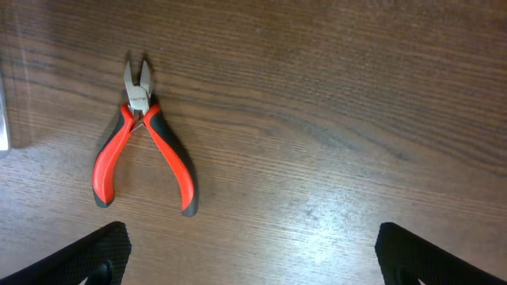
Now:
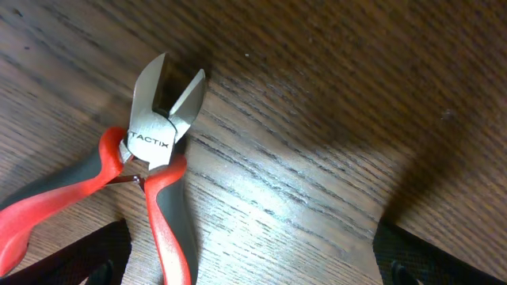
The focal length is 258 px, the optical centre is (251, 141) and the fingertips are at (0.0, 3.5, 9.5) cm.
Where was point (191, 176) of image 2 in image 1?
[167, 116]
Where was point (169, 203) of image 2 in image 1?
[158, 126]
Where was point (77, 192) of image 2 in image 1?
[119, 137]
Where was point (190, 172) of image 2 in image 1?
[166, 114]
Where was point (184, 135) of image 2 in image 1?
[153, 94]
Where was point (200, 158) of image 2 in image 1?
[167, 105]
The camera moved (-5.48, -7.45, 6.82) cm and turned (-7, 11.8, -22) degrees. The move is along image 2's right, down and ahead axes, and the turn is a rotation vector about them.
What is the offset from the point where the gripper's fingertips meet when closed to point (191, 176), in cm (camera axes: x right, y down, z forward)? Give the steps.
Same point in image 1: (167, 116)
Lens distortion: small
Corrected for the turn = (167, 116) rotated by (7, -11.8, 22) degrees = (125, 36)
Disparity in y = 36 - 176 = -140 px
Pixels from centre = 36 - 141 = -105 px
Depth = (focal length · move down - pixels from centre · move ahead) / disparity = (258 · (-7.45) - (-105) · 6.82) / (-140) = (-1922.1 - (-716.1)) / (-140) = -1206 / (-140) = 8.6 cm
Right of the camera = (x - centre x) · depth / focal length = (191 - 251) · 8.6 / 258 = -2.0 cm
Down from the camera = (y - centre y) · depth / focal length = (176 - 141) · 8.6 / 258 = 1.2 cm
From the fingertips = (right, down, depth) - fingertips = (-2.0, 1.2, 8.6) - (0.0, 3.5, 9.5) = (-2.0, -2.3, -0.9) cm
Between the fingers? no
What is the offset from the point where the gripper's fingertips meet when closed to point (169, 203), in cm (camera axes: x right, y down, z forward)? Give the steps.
Same point in image 1: (158, 126)
Lens distortion: small
Corrected for the turn = (158, 126) rotated by (7, -11.8, 22) degrees = (111, 42)
Disparity in y = 42 - 203 = -161 px
Pixels from centre = 42 - 141 = -99 px
Depth = (focal length · move down - pixels from centre · move ahead) / disparity = (258 · (-7.45) - (-99) · 6.82) / (-161) = (-1922.1 - (-675.18)) / (-161) = -1246.92 / (-161) = 7.7 cm
Right of the camera = (x - centre x) · depth / focal length = (169 - 251) · 7.7 / 258 = -2.4 cm
Down from the camera = (y - centre y) · depth / focal length = (203 - 141) · 7.7 / 258 = 1.9 cm
From the fingertips = (right, down, depth) - fingertips = (-2.4, 1.9, 7.7) - (0.0, 3.5, 9.5) = (-2.4, -1.6, -1.8) cm
Between the fingers? no
